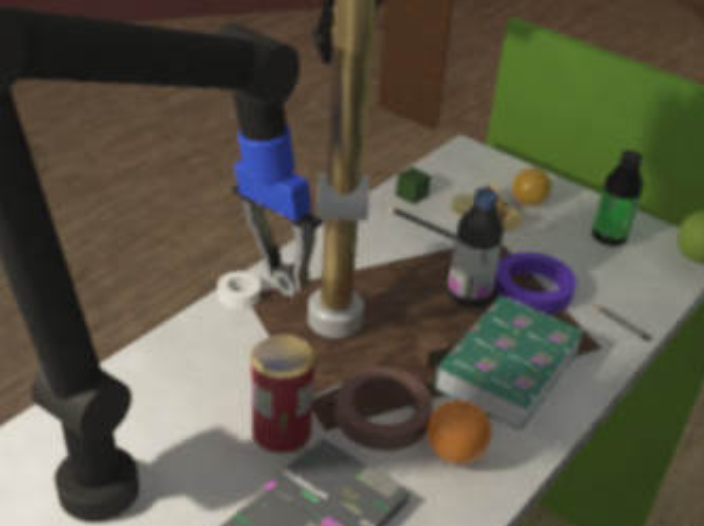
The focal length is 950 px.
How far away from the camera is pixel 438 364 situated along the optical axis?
1.154 m

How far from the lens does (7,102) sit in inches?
26.44

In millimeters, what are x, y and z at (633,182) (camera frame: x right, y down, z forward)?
(399, -114, 1334)

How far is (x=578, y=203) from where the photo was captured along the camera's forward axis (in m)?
1.482

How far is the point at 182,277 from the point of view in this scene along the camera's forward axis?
2.712 m

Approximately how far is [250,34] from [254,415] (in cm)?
38.7

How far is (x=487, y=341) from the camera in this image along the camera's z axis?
114.5cm

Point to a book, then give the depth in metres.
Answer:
[309,522], 0.932 metres

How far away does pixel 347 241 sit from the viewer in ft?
3.658

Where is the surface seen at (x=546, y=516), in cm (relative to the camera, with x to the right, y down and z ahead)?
(44.1, 57.5, 208.3)

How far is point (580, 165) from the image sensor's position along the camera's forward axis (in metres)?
1.658

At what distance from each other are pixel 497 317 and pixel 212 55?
1.704ft

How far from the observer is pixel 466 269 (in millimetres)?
1219

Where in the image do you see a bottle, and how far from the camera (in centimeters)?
(476, 252), 119.9 centimeters
